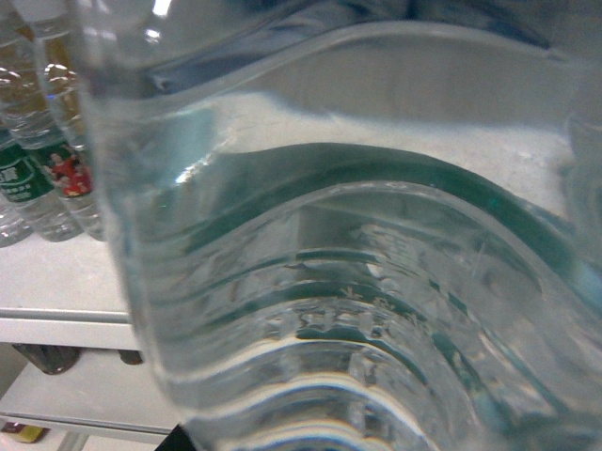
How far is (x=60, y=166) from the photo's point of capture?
13.07 inches

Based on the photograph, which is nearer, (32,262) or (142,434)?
(32,262)

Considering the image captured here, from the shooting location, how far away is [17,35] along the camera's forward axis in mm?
281

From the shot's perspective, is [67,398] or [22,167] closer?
[22,167]

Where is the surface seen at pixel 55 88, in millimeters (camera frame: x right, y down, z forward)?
(-180, -102, 264)

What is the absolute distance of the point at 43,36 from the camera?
0.252 meters

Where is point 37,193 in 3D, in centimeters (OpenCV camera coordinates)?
(-27.0, -4.0, 37.0)

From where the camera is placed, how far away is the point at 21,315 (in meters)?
0.350

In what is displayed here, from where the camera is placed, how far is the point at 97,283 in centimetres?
35.9

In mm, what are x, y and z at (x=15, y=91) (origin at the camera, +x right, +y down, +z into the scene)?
(-228, -110, 290)

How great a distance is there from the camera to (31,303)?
0.351 metres

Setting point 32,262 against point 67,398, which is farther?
point 67,398

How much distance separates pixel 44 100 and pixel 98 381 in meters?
0.497

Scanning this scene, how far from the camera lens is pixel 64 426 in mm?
590

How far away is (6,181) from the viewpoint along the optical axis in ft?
1.159

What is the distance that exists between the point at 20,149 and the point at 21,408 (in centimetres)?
48.9

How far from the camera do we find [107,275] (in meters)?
0.363

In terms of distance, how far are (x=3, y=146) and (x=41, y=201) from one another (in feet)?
0.207

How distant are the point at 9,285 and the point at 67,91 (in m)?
0.230

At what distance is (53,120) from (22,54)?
0.163 feet

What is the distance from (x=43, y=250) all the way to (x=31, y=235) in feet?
0.134
